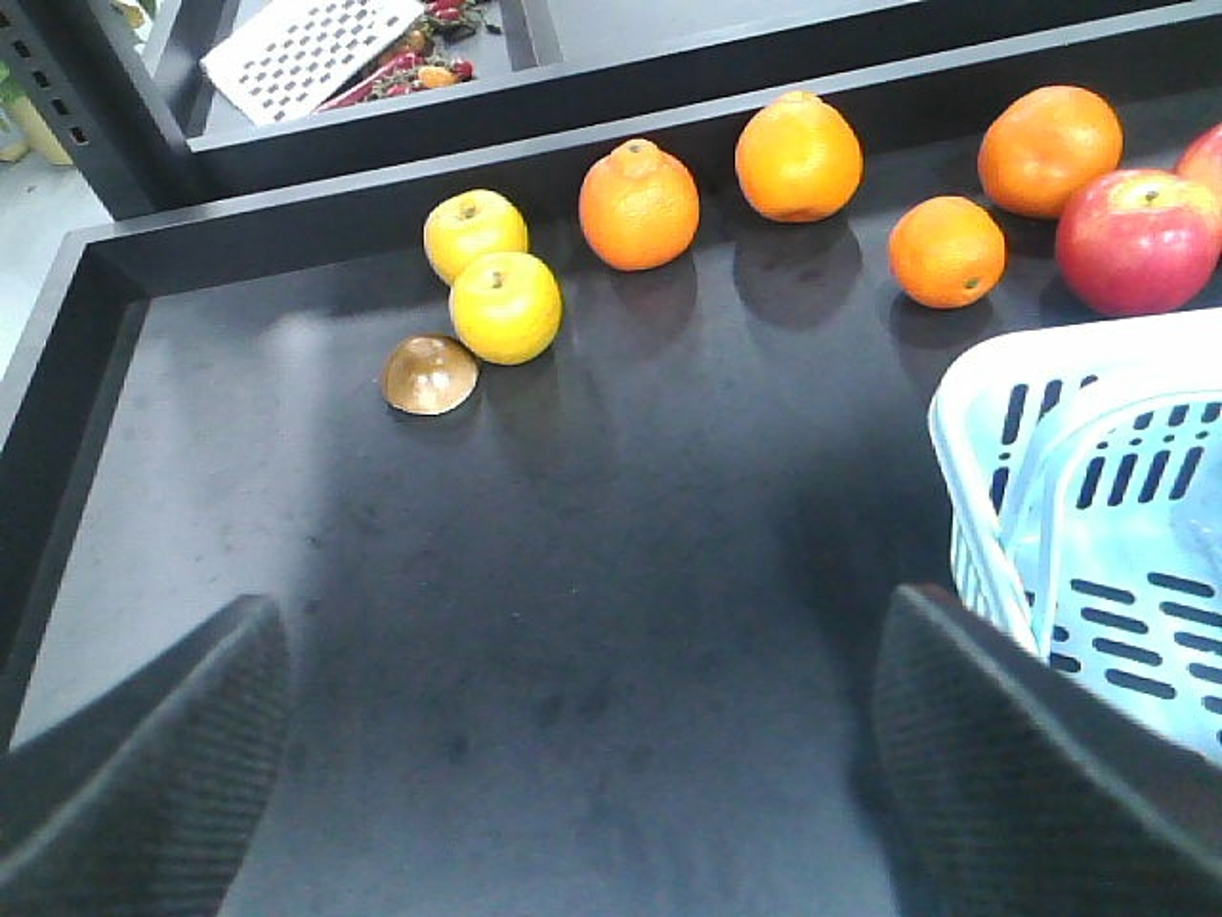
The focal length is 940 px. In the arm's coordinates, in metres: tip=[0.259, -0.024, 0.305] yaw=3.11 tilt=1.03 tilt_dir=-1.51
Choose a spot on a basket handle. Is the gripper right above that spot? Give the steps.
Basket handle: at (1093, 421)
Going straight down, the gripper lands: below the picture
Gap right in the picture ≈ 0.200 m
Gap up in the picture ≈ 0.216 m
Picture right, in the arm's axes = (cos(yaw), sin(yaw)) = (cos(3.11), sin(3.11)) = (-1.000, 0.032)
Picture up, in the arm's axes = (-sin(yaw), cos(yaw)) = (-0.032, -1.000)
Move = gap right × picture right + gap up × picture up = 0.200 × (-1.000, 0.032) + 0.216 × (-0.032, -1.000) = (-0.207, -0.210) m
Target = tip + move = (0.259, -0.024) + (-0.207, -0.210) = (0.052, -0.234) m
Distance to move = √((-0.207)² + (-0.210)²) = 0.295 m
Lined up (within 0.02 m)? 0.295 ≥ 0.02, so no
